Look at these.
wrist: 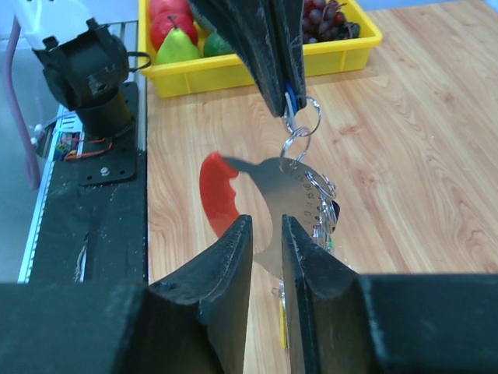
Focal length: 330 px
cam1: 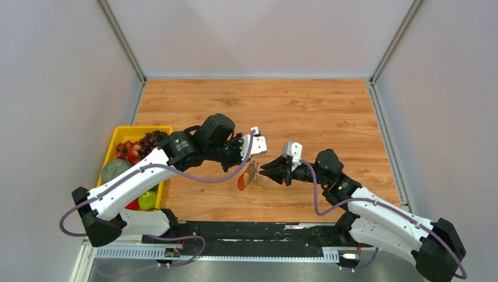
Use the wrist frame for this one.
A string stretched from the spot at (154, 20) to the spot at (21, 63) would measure 25.0 centimetres.
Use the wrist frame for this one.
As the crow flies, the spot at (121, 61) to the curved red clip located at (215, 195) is 25.7 centimetres.
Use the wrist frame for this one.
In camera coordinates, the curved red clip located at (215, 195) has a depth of 22.7 centimetres.
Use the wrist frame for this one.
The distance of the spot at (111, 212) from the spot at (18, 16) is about 21.9 centimetres.
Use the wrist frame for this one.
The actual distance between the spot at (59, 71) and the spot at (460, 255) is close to 47.7 centimetres.
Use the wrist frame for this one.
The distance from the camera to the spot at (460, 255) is 35.1 centimetres.
